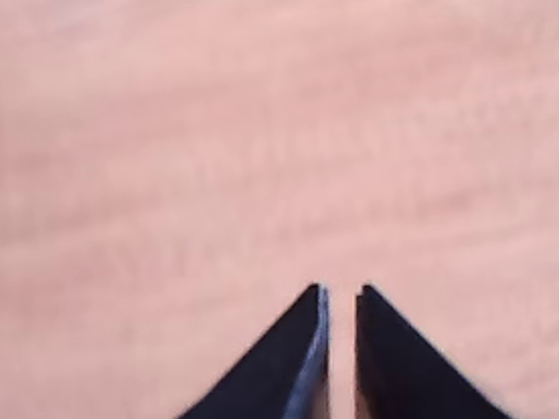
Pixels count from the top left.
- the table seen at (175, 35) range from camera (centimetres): 28.3
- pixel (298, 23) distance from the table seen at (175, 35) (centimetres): 3.9
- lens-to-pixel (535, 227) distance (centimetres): 24.1
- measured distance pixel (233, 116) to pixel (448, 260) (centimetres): 7.4
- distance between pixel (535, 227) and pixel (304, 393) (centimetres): 15.6
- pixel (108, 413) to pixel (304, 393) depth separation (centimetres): 11.5
